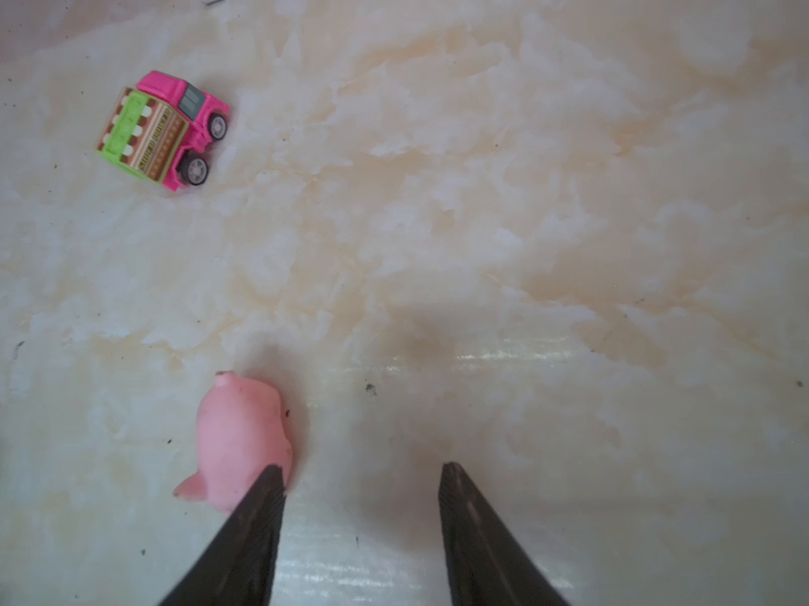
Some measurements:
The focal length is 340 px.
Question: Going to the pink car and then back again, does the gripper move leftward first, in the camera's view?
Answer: yes

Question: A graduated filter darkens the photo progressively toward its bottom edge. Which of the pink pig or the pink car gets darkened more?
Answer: the pink pig

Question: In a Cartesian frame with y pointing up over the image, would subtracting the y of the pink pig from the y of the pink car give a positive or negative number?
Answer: positive

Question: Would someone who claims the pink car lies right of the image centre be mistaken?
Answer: yes

